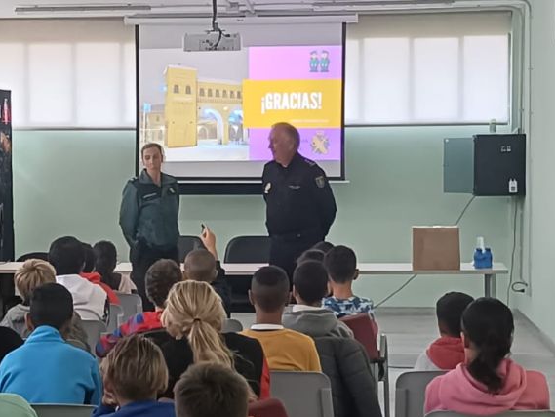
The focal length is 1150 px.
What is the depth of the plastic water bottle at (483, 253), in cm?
867.2
